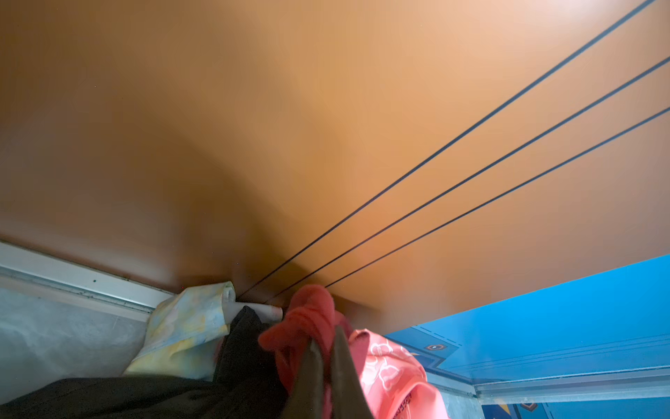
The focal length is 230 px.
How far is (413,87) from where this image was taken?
0.444ft

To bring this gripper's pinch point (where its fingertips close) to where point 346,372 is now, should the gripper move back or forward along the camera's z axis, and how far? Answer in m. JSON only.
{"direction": "back", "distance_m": 0.026}

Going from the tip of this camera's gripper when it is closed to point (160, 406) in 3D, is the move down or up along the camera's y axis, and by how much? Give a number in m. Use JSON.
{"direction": "down", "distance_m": 0.132}

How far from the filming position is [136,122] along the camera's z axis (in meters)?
0.157

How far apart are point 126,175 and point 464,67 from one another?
9.91 inches

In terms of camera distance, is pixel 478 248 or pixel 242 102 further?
pixel 478 248

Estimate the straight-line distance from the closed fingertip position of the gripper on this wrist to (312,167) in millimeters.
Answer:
115

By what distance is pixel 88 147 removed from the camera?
0.174 metres

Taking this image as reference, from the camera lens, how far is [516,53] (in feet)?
0.397

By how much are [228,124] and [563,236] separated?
31.0 cm

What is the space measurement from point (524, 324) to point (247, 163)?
495mm

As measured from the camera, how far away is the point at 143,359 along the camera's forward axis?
24.5 centimetres

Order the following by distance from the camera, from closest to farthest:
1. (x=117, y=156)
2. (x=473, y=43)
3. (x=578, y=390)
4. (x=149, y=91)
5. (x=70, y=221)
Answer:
(x=473, y=43) → (x=149, y=91) → (x=117, y=156) → (x=70, y=221) → (x=578, y=390)

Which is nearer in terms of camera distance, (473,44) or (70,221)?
(473,44)

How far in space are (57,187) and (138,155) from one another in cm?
10.1

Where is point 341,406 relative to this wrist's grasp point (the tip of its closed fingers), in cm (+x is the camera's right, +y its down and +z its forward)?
(0.4, -0.4, -3.6)

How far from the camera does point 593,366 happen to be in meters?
0.555

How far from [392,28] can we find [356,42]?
0.060 ft

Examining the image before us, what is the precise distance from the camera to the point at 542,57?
122 mm

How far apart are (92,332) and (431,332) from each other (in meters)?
0.498

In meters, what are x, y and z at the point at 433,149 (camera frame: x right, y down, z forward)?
(0.074, -0.037, 0.163)

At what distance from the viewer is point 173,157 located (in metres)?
0.177

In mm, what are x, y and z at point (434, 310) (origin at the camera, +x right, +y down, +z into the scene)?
(164, 152, 362)

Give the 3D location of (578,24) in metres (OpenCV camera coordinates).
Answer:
(0.120, -0.081, 0.112)

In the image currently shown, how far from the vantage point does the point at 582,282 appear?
0.287 meters

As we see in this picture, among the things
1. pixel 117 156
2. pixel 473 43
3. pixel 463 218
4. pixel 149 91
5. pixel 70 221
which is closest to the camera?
pixel 473 43
